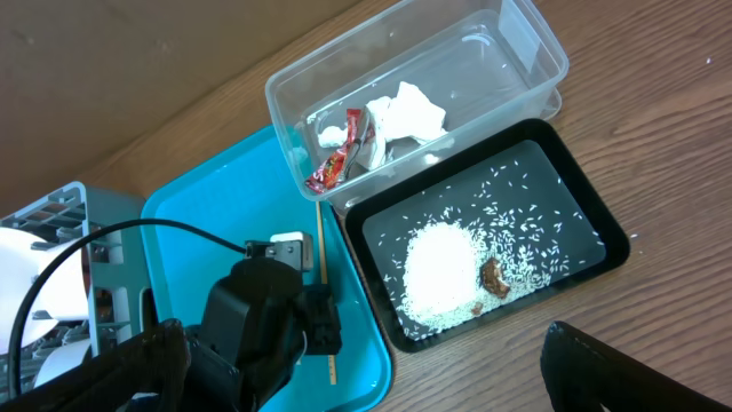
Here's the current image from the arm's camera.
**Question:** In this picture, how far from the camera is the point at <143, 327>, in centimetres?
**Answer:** 52.5 centimetres

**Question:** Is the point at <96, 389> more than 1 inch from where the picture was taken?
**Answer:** yes

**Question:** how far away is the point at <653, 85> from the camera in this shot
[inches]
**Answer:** 17.1 inches

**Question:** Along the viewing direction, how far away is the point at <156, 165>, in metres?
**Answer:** 0.638 metres

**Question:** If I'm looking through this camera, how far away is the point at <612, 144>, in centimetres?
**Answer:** 43.3 centimetres

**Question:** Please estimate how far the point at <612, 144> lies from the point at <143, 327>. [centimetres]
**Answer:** 66.1 centimetres

